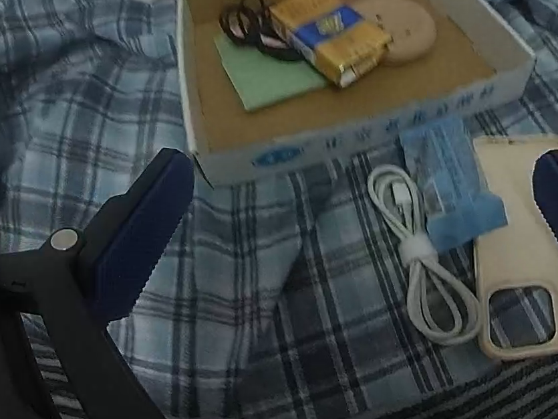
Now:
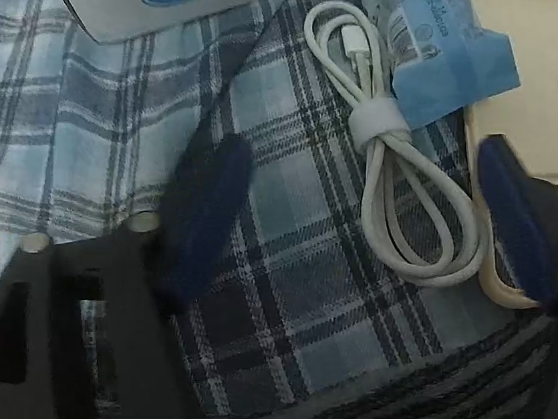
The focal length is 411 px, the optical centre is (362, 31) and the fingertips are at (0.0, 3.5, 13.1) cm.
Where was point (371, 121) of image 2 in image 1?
[412, 249]
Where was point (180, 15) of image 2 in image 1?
[275, 170]
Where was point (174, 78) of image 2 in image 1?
[277, 216]
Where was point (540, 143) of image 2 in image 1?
[525, 258]
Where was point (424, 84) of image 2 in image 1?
[446, 227]
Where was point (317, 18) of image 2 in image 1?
[375, 178]
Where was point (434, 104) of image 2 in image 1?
[453, 238]
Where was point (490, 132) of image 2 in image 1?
[489, 253]
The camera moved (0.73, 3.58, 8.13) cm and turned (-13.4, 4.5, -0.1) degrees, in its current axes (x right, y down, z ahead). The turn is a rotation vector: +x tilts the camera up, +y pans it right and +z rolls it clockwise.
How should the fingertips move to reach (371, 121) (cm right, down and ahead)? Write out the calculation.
In image 1: (412, 249)
Lens distortion: too large to triangulate
Depth by eye ~ 13.1 cm
Right of the camera = (x - centre x) * depth / focal length = (371 - 362) * 13.1 / 411 = 0.3 cm
Down from the camera = (y - centre y) * depth / focal length = (121 - 31) * 13.1 / 411 = 2.9 cm
Offset = (right, down, depth) - fingertips = (0.3, 2.9, 13.1) - (0.0, 3.5, 13.1) = (0.3, -0.6, 0.0) cm
Is that point where the fingertips would close? yes
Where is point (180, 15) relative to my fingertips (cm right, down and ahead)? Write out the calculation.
In image 1: (275, 170)
Lens distortion: too large to triangulate
Depth by eye ~ 16.6 cm
Right of the camera ~ -7.9 cm
Down from the camera ~ -0.7 cm
Offset = (right, down, depth) - fingertips = (-7.9, -0.7, 16.6) - (0.0, 3.5, 13.1) = (-7.9, -4.2, 3.5) cm
Is that point where the fingertips would close? no
